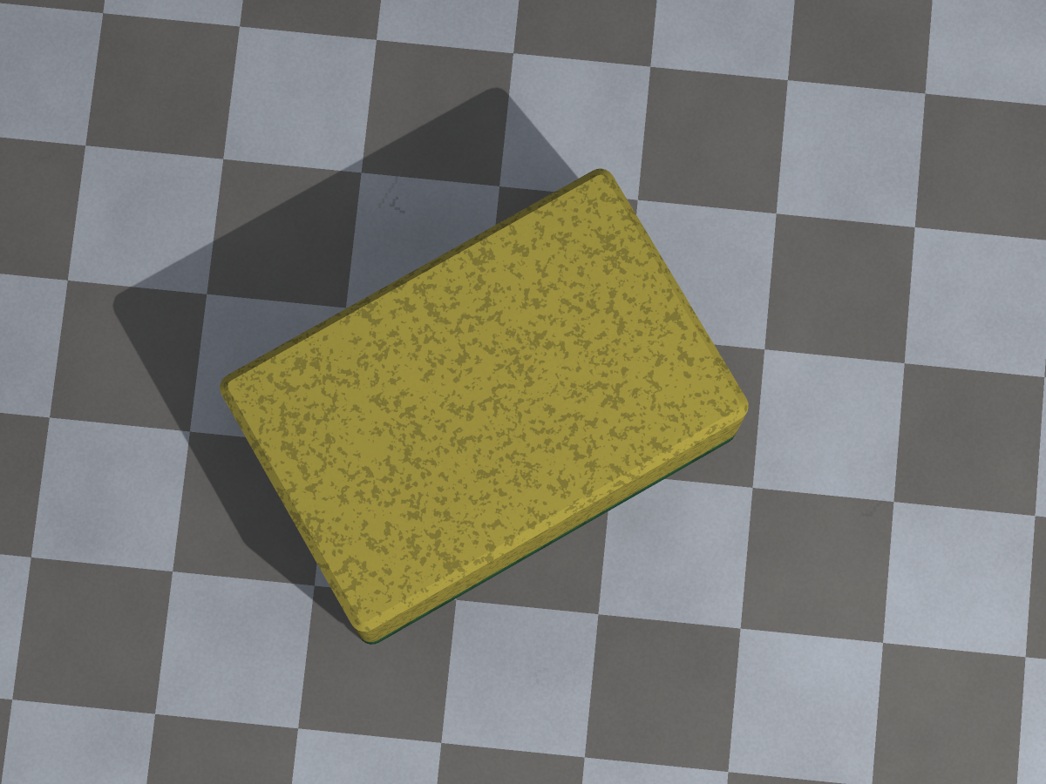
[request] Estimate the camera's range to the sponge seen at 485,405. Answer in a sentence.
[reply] It's roughly 0.625m from the lens.
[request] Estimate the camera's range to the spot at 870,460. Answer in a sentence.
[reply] It's roughly 0.662m from the lens.
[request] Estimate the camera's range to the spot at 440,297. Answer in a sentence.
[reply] It's roughly 0.629m from the lens.
